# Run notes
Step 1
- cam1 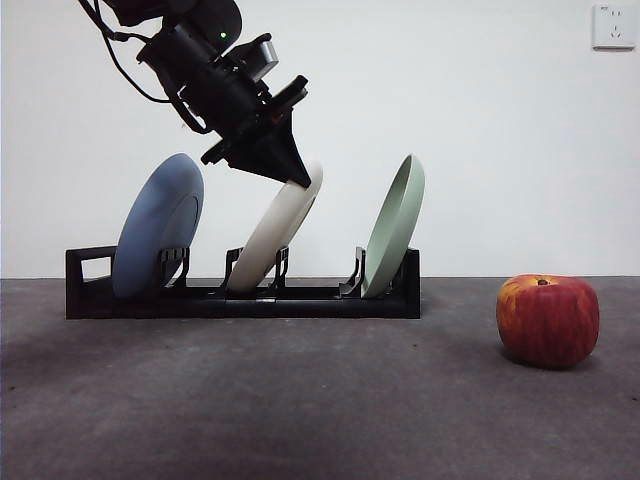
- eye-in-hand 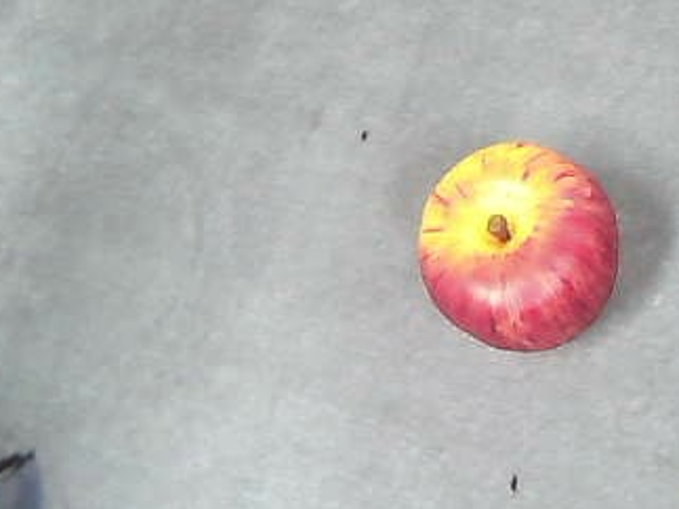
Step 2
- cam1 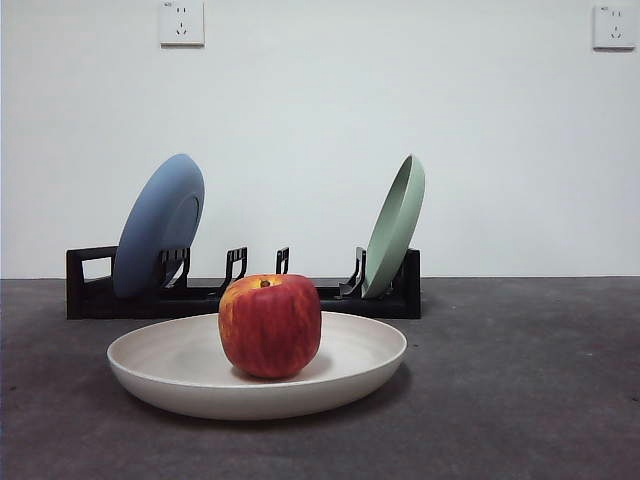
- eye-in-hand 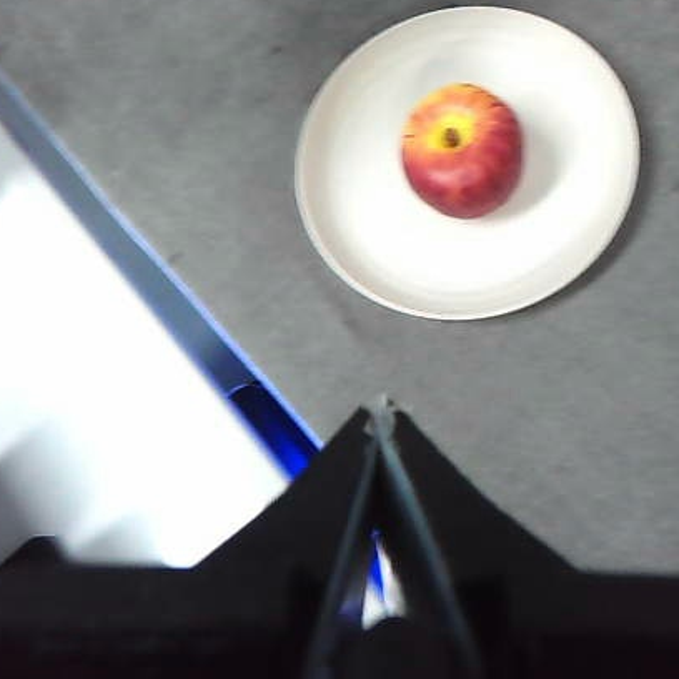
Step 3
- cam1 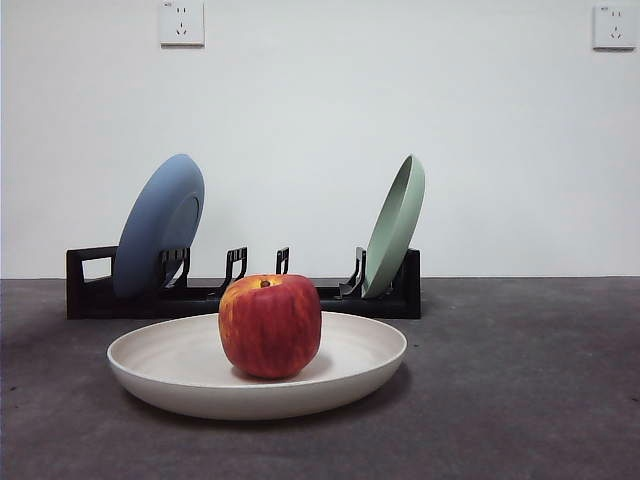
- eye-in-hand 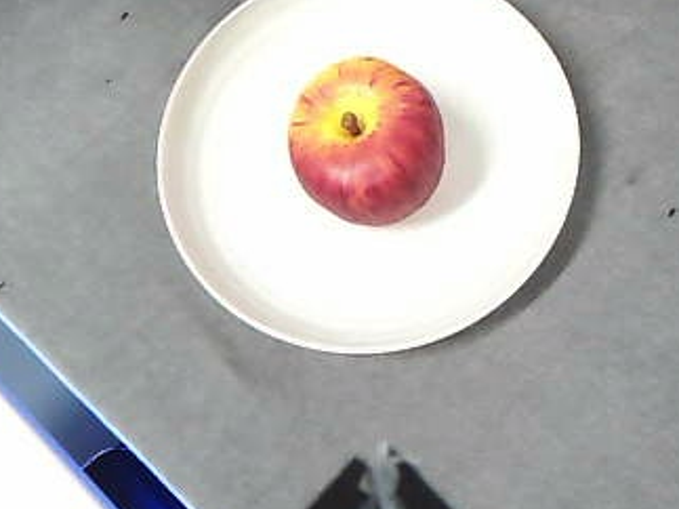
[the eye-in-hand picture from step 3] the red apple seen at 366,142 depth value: 41 cm.
